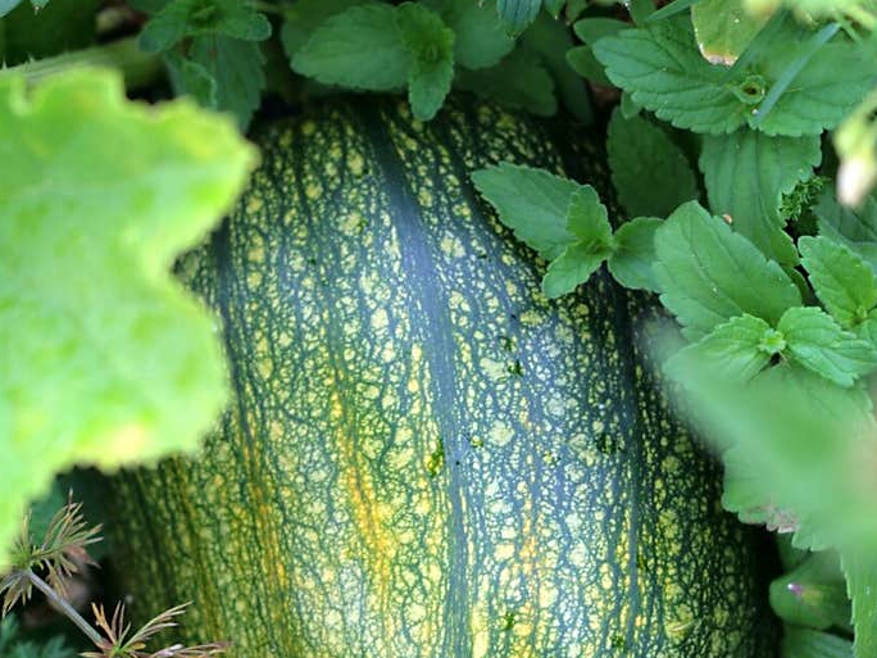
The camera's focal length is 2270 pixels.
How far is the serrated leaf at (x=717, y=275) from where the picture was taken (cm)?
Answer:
Roughly 61 cm.
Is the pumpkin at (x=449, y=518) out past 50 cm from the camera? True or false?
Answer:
true
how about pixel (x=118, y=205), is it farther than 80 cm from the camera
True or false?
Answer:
false
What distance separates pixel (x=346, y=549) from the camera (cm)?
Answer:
Maybe 64 cm.
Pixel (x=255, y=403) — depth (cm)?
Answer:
64 cm from the camera.
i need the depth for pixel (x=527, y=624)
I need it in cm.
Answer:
Roughly 64 cm from the viewpoint.
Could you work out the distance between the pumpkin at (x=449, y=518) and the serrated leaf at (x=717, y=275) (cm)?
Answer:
About 10 cm, straight-line.
